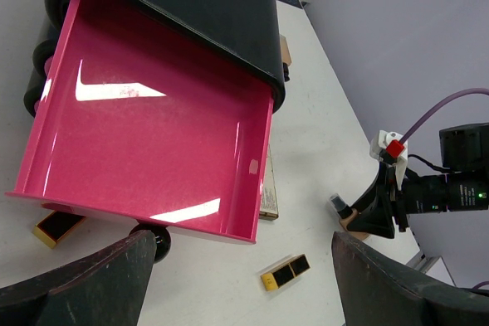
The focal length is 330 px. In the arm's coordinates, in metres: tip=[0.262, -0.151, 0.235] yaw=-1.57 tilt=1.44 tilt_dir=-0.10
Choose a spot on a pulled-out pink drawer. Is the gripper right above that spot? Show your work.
Pulled-out pink drawer: at (149, 133)
Going straight down, the gripper lands at: (100, 312)
Offset right in the picture ≈ -0.025 m, after correcting for the viewing angle (in raw pixels, the point is right of the landing spot)
Offset up in the picture ≈ 0.118 m
Picture right, in the arm's axes = (cos(yaw), sin(yaw)) = (cos(-1.57), sin(-1.57)) = (0.001, -1.000)
Picture up, in the arm's axes = (-sin(yaw), cos(yaw)) = (1.000, 0.001)
Move = offset right × picture right + offset up × picture up = -0.025 × (0.001, -1.000) + 0.118 × (1.000, 0.001) = (0.118, 0.025) m
New position = tip + move = (0.262, -0.151) + (0.118, 0.025) = (0.380, -0.126) m
Distance to move = √(0.118² + 0.025²) = 0.121 m
Lined up (within 0.02 m)? 0.121 ≥ 0.02, so no
